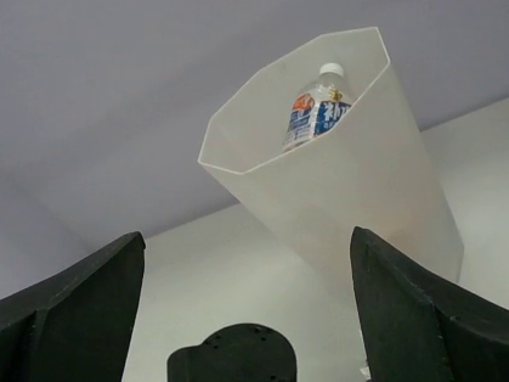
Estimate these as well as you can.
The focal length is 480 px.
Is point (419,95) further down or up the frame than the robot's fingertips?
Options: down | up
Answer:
up
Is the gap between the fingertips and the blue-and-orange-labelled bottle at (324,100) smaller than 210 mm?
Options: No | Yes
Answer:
No
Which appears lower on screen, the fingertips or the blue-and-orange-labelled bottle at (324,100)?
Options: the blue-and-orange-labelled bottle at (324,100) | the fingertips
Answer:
the fingertips
